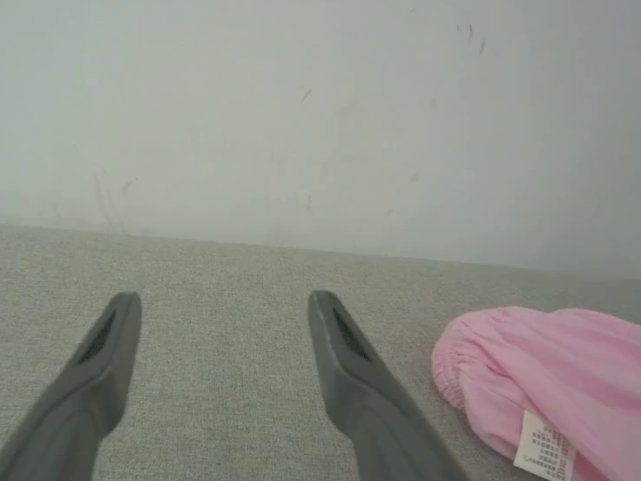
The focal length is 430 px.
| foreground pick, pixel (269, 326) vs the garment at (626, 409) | garment at (626, 409) |
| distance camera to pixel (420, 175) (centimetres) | 56.4 |
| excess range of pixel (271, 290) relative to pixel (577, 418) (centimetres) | 12.1 |
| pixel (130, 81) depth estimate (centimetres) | 45.1 |
